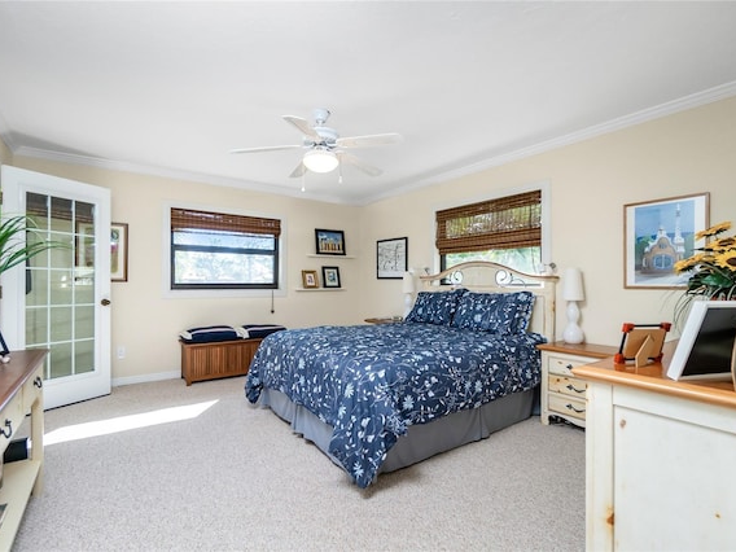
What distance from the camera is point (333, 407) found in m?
2.37

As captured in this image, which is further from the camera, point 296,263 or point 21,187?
point 296,263

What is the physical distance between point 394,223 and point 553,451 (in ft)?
11.7

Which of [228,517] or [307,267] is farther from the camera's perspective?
[307,267]

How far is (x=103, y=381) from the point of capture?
12.9 ft

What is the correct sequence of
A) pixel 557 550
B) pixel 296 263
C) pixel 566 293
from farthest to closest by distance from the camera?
pixel 296 263 → pixel 566 293 → pixel 557 550

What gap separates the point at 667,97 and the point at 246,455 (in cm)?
386

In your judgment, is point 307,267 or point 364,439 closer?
point 364,439

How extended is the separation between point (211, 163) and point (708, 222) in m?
4.53

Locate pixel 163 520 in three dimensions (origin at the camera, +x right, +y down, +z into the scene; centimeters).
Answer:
(-101, 121, 189)

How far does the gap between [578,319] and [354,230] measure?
12.1 feet

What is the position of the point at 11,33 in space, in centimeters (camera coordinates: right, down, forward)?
(-190, -130, 206)

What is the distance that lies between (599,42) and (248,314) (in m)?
4.60

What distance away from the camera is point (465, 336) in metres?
3.25

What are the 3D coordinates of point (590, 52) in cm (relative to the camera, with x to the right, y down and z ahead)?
(128, -128, 212)

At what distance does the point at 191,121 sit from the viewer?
10.3 ft

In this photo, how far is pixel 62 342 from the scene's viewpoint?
3731mm

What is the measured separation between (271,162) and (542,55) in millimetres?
2865

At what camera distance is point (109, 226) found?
3.98 meters

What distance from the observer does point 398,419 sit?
2127mm

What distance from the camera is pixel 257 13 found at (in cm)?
186

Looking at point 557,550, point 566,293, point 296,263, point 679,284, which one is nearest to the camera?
point 557,550

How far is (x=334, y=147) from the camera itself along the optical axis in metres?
2.76
